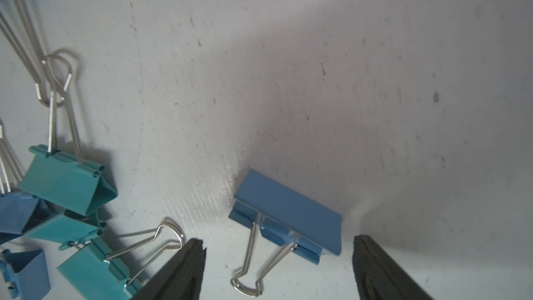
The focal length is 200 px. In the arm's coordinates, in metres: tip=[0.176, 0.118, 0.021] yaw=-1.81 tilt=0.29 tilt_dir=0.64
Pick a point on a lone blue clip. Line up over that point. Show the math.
Lone blue clip: pixel (290, 206)
Where the gripper would land: (271, 239)
Gap right in the image: about 0.008 m
Gap up in the image: about 0.018 m
Image right, in the arm's axes = (cos(yaw), sin(yaw)) = (cos(-1.81), sin(-1.81)) = (-0.237, -0.972)
Image up, in the arm's axes = (-sin(yaw), cos(yaw)) = (0.972, -0.237)
Move = gap right * image right + gap up * image up = 0.008 * (-0.237, -0.972) + 0.018 * (0.972, -0.237) = (0.016, -0.012) m
New position = tip + move = (0.176, 0.118) + (0.016, -0.012) = (0.192, 0.106) m
Length of the move = sqrt(0.016^2 + (-0.012)^2) = 0.02000 m
Already lined up (within 0.02 m)? 0.02000 >= 0.02, so no
